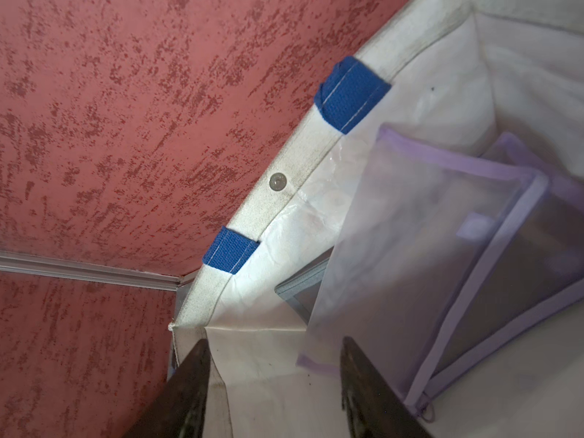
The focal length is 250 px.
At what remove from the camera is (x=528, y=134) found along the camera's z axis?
18.9cm

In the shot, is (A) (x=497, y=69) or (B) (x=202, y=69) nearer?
(A) (x=497, y=69)

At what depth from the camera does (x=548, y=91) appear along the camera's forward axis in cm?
14.5

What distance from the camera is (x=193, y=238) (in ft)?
1.74

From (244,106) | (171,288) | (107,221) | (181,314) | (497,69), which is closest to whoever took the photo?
(497,69)

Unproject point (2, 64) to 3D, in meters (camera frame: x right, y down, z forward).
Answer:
(-0.240, -0.119, 0.178)

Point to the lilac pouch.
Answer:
(417, 235)

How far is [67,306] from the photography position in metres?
0.58

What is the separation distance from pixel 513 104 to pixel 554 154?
0.04 m

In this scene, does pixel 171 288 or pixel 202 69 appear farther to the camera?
pixel 171 288

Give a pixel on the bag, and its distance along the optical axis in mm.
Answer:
[258,216], 202 mm

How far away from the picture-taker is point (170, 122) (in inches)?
9.90

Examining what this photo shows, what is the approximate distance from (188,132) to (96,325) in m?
0.64

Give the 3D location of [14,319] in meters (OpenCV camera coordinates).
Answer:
(-0.633, 0.215, 0.506)

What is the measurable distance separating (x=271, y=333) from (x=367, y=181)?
18.8 cm

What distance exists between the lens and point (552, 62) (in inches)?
5.06

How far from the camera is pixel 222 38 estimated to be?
0.19 metres

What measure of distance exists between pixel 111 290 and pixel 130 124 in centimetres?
61.6

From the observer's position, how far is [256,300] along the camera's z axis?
24.8 centimetres
